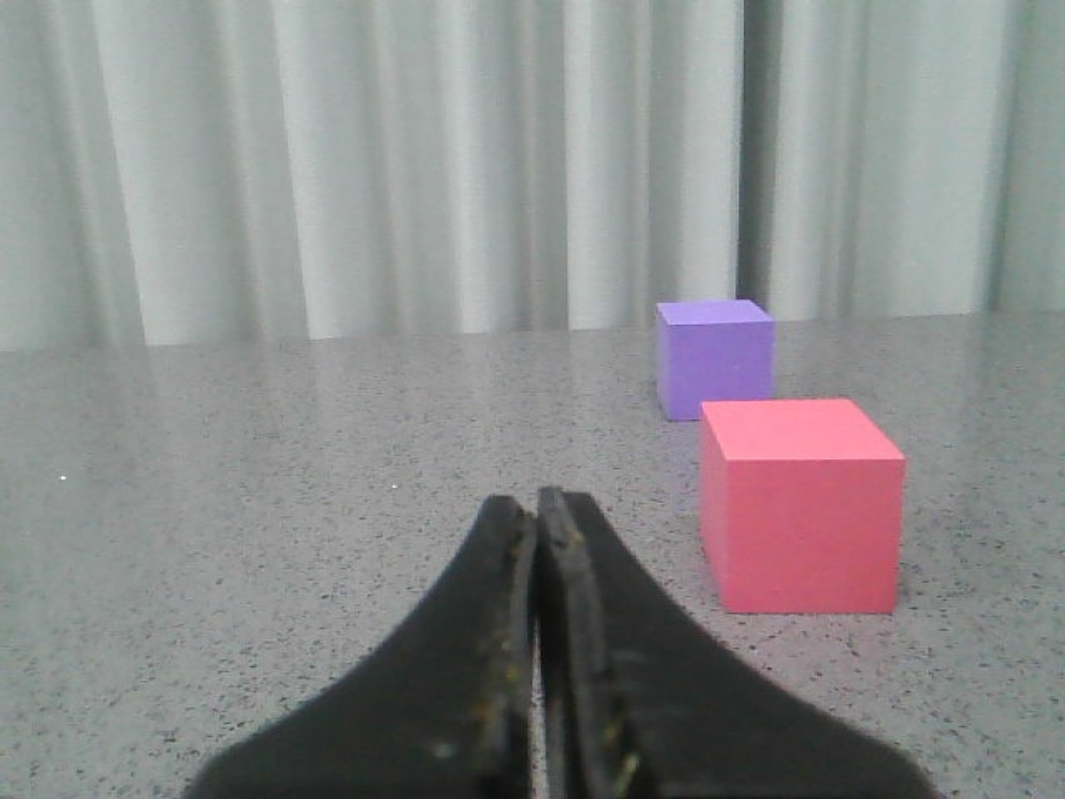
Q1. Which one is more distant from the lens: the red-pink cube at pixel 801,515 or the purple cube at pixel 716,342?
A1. the purple cube

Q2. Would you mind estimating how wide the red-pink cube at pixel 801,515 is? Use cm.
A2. 7.5 centimetres

